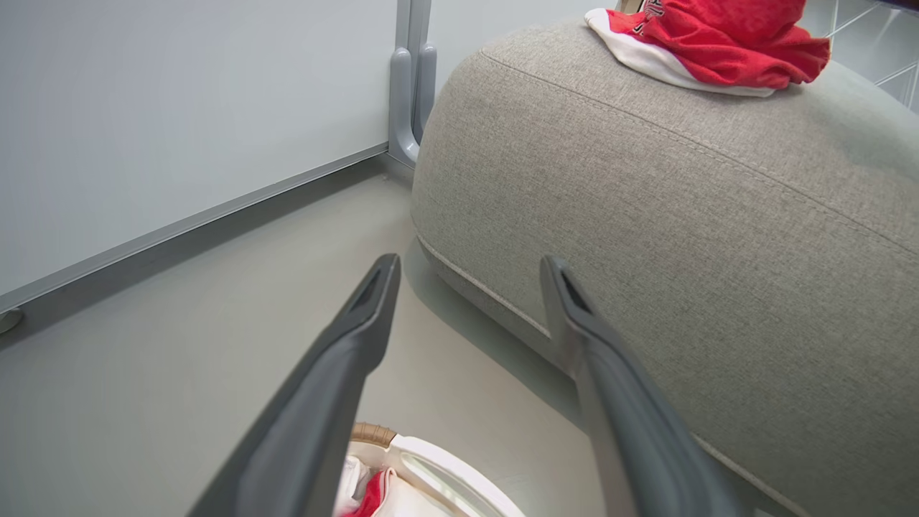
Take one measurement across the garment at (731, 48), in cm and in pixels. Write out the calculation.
Real size ≈ 16.8 cm
Opposite edges: (609, 48), (828, 48)
Apparent size = 828 - 609 = 219 px
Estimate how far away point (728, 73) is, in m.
0.239
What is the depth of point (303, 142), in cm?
50.2
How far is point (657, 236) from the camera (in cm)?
24.8
